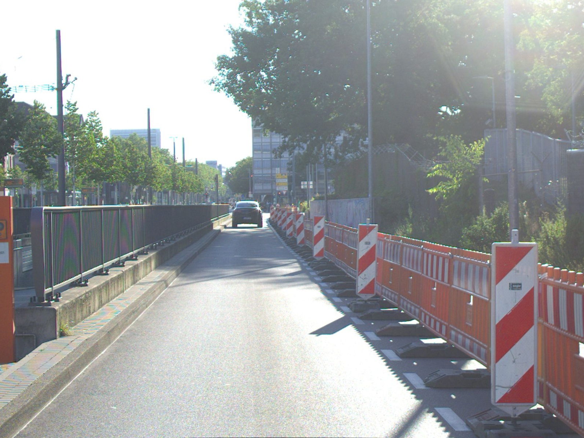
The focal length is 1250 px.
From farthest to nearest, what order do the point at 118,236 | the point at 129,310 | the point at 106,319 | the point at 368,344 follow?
the point at 118,236 → the point at 129,310 → the point at 106,319 → the point at 368,344

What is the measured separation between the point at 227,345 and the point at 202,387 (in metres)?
3.30

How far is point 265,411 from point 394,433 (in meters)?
1.28

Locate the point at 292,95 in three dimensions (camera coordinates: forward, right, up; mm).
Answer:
(72260, 18, 7069)

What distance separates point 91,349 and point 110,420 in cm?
332

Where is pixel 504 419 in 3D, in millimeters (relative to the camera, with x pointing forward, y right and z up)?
(8226, 1393, -1305)

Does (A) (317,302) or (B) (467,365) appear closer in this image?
(B) (467,365)

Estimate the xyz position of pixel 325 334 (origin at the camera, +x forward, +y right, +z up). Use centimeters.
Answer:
(1523, 41, -139)

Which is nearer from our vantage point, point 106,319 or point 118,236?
point 106,319

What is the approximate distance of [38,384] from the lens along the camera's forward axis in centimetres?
967

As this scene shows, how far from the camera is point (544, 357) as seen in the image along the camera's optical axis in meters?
8.06

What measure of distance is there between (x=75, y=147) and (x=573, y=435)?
5710 cm

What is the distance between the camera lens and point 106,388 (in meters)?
10.3

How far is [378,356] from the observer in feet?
42.4

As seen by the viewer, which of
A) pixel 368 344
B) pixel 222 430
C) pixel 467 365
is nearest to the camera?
pixel 222 430

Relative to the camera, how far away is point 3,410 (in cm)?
845

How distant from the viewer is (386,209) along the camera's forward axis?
4641cm

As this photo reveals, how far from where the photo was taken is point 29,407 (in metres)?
8.74

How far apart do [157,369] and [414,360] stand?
267cm

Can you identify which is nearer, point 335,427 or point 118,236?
point 335,427

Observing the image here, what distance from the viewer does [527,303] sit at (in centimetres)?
799

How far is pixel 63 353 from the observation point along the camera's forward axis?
11588 mm

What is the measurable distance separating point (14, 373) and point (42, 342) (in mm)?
2234
